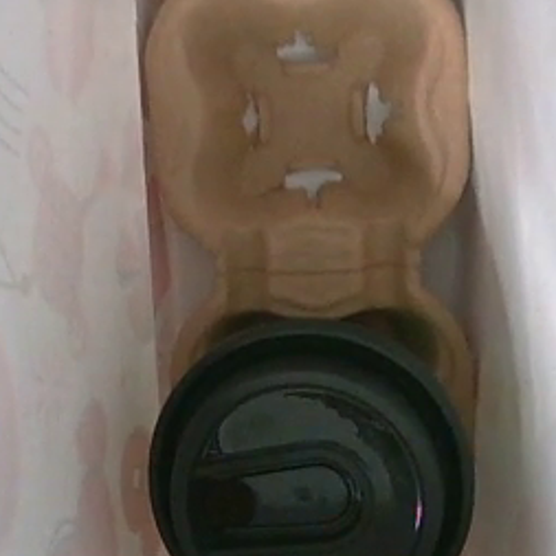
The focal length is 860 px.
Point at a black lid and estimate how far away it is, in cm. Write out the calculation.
Pixel: (313, 456)
Endpoints: (150, 480), (471, 480)
Apparent span = 471 - 150 = 321 px
Actual span ~ 8.3 cm
Depth = focal length * actual span / apparent span = 860 * 8.3 / 321 = 22.2 cm
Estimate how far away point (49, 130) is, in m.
0.220
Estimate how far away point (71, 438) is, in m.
0.226
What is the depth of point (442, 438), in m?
0.220
